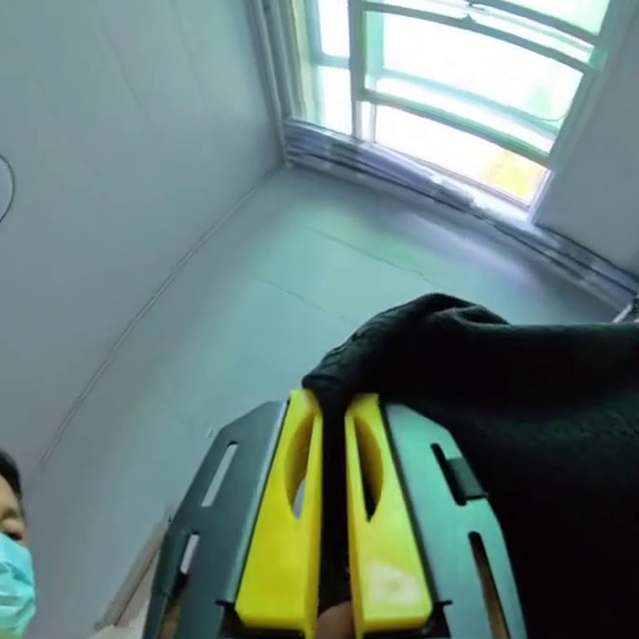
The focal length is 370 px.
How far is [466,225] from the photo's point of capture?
2.30 metres

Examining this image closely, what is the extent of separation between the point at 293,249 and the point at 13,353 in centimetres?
179.4

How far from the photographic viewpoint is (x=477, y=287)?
2.15 m

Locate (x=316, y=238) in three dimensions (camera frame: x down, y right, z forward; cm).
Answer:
(-54.7, -2.5, 248.6)

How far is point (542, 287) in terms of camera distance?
6.855 ft

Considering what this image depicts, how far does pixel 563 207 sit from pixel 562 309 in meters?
0.63

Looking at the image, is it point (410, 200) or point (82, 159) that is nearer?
point (82, 159)

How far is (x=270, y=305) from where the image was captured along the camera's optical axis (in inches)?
89.63

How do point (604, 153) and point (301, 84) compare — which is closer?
point (604, 153)

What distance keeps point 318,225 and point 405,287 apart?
0.77 metres

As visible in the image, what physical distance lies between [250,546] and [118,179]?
220.2 cm

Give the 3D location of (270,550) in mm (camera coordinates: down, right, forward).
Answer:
(44, -10, 62)

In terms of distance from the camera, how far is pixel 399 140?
2425mm

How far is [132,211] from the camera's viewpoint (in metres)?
1.98

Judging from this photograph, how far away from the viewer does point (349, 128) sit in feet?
8.11

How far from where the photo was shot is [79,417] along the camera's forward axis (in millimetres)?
2082

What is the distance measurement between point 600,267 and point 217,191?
8.193ft

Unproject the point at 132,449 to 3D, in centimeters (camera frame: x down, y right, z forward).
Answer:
(71.8, -113.4, 193.4)

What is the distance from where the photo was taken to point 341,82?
2.30 metres

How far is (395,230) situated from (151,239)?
1558 mm

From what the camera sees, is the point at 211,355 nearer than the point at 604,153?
No
